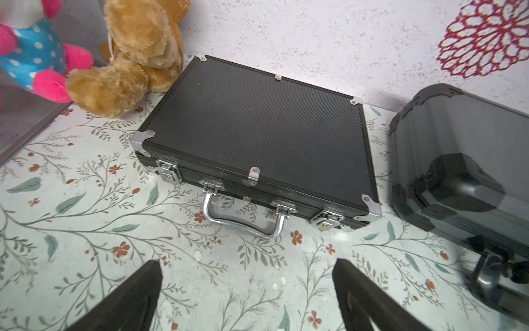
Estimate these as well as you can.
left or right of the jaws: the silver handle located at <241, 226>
Pretty sure it's left.
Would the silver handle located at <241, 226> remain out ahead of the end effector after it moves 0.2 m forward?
No.
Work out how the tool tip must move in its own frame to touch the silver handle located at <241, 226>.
Shift 0.012 m left, 0.077 m down and 0.107 m forward.
